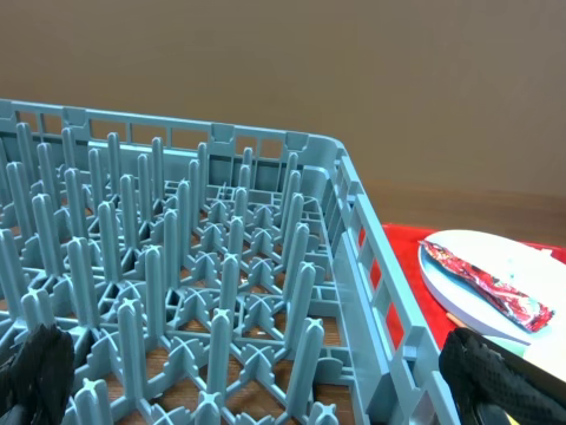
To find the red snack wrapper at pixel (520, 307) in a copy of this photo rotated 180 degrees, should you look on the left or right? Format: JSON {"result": "left"}
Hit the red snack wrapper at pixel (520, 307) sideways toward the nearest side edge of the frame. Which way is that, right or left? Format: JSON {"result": "right"}
